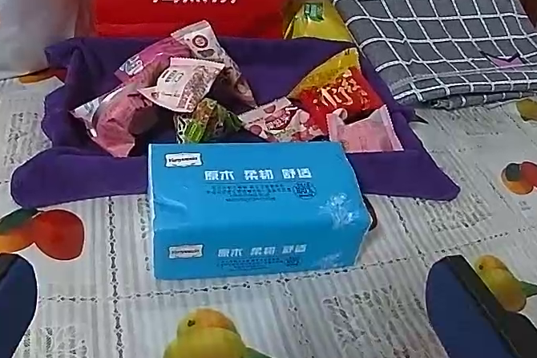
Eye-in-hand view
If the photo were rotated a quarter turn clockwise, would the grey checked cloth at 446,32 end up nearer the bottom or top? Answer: bottom
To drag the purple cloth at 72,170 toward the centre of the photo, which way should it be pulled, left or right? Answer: right
